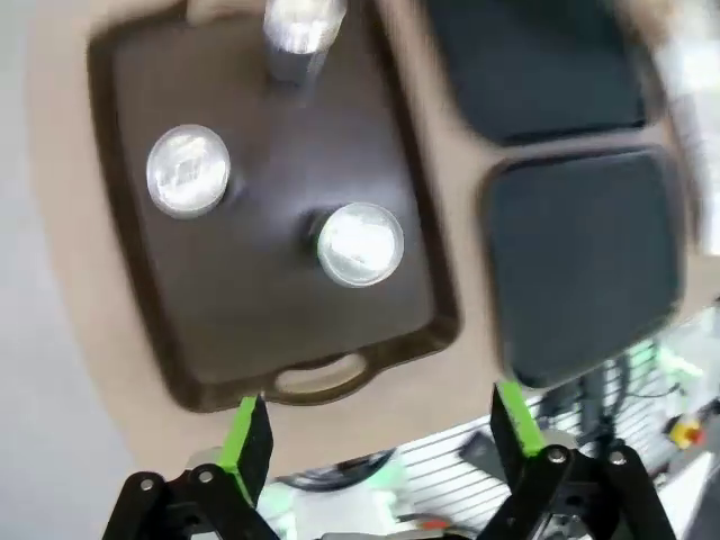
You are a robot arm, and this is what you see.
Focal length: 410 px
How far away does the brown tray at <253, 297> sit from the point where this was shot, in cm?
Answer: 36.3cm
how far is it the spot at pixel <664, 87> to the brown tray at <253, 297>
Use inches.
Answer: 24.5in
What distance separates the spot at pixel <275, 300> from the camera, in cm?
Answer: 36.8cm
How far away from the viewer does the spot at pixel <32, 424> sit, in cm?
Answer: 37.1cm
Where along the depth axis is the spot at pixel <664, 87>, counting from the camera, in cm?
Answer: 43.2cm
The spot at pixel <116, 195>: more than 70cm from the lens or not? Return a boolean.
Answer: false
